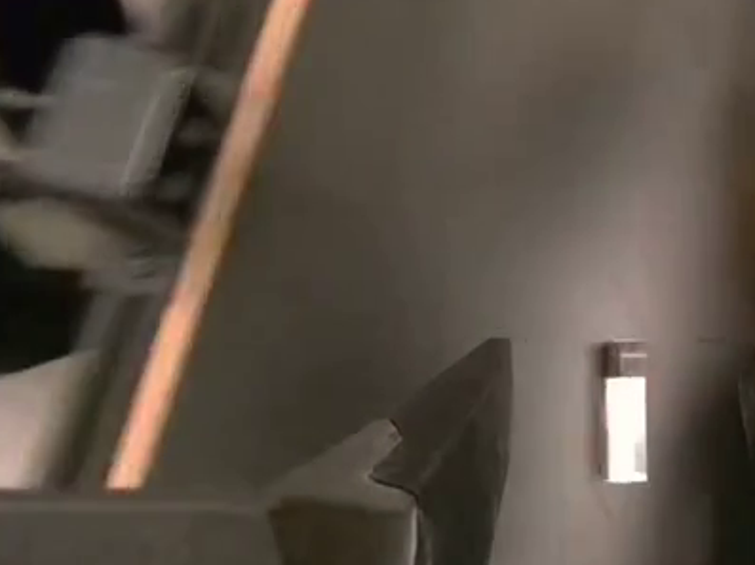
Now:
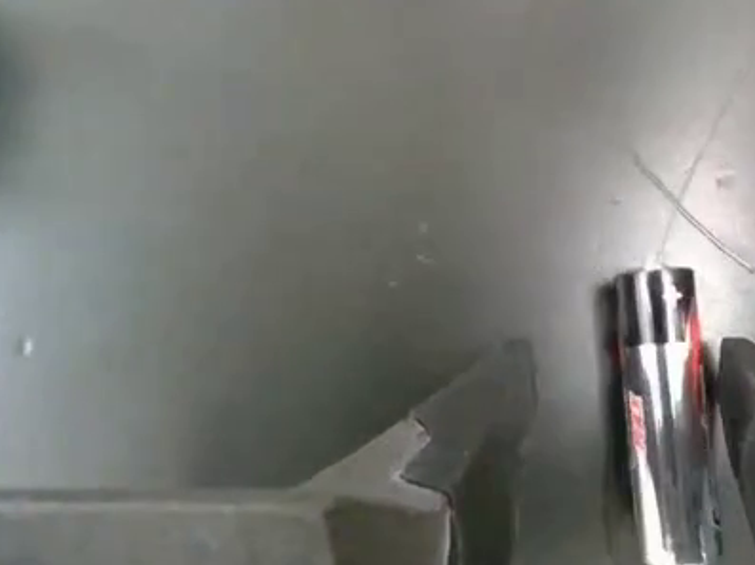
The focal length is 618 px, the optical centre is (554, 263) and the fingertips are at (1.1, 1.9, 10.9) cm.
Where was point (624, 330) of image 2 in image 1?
[611, 371]
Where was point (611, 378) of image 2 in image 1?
[593, 398]
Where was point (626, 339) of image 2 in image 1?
[611, 377]
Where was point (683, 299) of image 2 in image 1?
[646, 359]
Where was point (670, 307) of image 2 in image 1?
[639, 362]
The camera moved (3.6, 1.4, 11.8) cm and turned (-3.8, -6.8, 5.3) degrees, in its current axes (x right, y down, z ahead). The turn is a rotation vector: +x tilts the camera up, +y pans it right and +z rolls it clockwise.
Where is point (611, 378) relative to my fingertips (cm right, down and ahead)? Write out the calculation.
Same point in image 1: (593, 398)
Lens distortion: small
Corrected for the turn = (593, 398) rotated by (3.8, 6.8, -5.3) degrees = (677, 350)
Disparity in x = 677 - 611 = 66 px
Pixels from centre = 677 - 554 = 123 px
Depth = (focal length × move right - pixels from centre × move ahead) / disparity = (618 × 3.6 - 123 × 11.8) / 66 = (2224.8 - 1451.4) / 66 = 773.4 / 66 = 11.7 cm
Right of the camera = (x - centre x) × depth / focal length = (611 - 554) × 11.7 / 618 = 1.1 cm
Down from the camera = (y - centre y) × depth / focal length = (378 - 263) × 11.7 / 618 = 2.2 cm
Offset = (right, down, depth) - fingertips = (1.1, 2.2, 11.7) - (1.1, 1.9, 10.9) = (0.0, 0.3, 0.8) cm
Between the fingers? maybe
